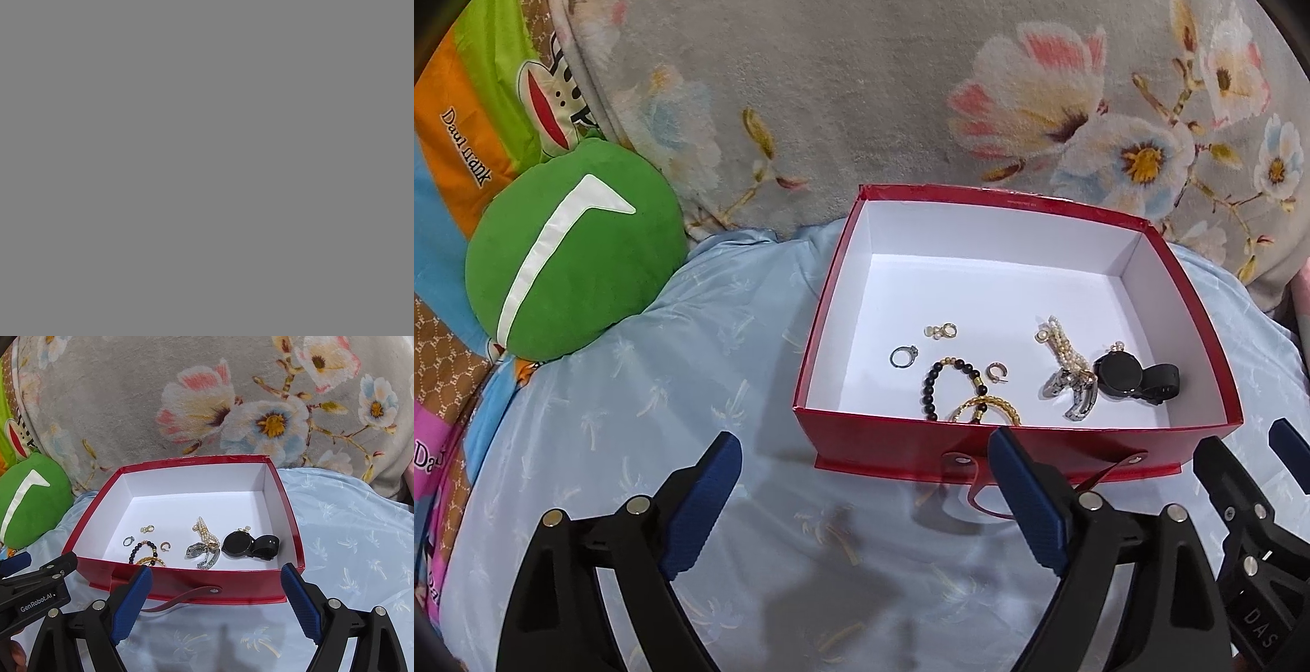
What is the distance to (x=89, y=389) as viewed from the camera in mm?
299

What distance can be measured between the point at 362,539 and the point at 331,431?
267 mm

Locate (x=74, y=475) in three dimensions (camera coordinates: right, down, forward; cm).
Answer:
(-43.6, -10.3, 47.9)

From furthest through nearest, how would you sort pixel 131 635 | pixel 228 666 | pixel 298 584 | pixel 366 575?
pixel 366 575 → pixel 131 635 → pixel 228 666 → pixel 298 584

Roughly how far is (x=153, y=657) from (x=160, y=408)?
441 millimetres

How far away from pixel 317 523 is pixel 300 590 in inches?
11.91

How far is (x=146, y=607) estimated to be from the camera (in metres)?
0.219

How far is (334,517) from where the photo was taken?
0.317 meters

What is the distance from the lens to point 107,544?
12.59 inches

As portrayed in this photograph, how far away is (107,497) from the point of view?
0.333m

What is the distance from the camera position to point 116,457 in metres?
0.439

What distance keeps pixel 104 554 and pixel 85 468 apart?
0.309 metres

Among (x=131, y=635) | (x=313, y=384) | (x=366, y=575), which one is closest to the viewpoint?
(x=131, y=635)

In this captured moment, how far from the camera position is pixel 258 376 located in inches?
11.53

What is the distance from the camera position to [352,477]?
15.18 inches

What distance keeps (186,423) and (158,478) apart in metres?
0.138

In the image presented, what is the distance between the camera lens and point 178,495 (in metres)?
0.412

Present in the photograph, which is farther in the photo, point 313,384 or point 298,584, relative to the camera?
point 313,384

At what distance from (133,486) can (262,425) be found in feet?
1.078

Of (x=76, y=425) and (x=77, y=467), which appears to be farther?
(x=77, y=467)

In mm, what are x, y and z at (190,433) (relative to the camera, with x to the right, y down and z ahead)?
(-39, -162, 397)

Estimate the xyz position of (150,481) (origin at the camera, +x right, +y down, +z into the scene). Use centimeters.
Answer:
(-12.8, -5.2, 39.8)

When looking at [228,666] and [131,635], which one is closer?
[228,666]
